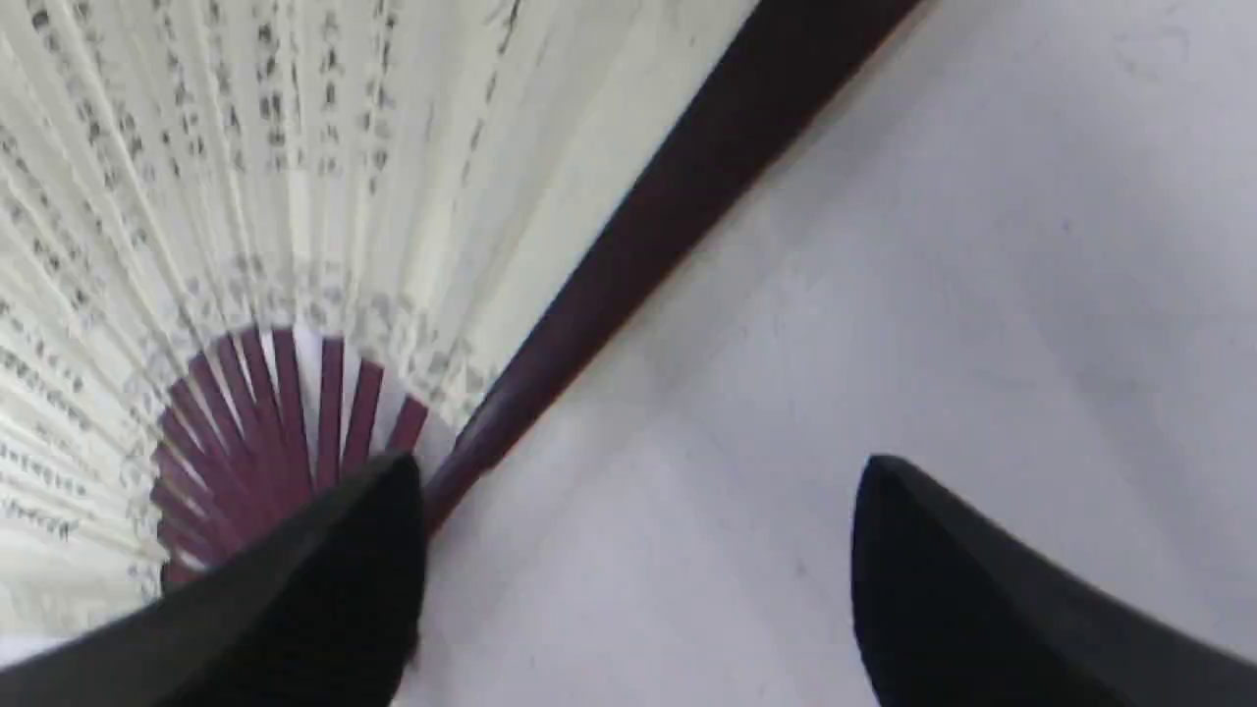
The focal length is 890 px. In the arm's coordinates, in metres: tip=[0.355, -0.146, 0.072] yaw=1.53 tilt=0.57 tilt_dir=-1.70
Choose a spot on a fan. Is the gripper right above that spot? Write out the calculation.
Fan: at (316, 178)
Where the gripper would land: (847, 347)
Offset right in the image ≈ -0.163 m
Offset up in the image ≈ 0.020 m
Image right, in the arm's axes = (cos(yaw), sin(yaw)) = (cos(1.53), sin(1.53)) = (0.041, 0.999)
Image up, in the arm's axes = (-sin(yaw), cos(yaw)) = (-0.999, 0.041)
Move = offset right · image right + offset up · image up = -0.163 · (0.041, 0.999) + 0.020 · (-0.999, 0.041) = (-0.027, -0.162) m
Target = tip + move = (0.355, -0.146) + (-0.027, -0.162) = (0.328, -0.308) m
Length of the move = √((-0.027)² + (-0.162)²) = 0.164 m
Lined up (within 0.02 m)? 0.164 ≥ 0.02, so no
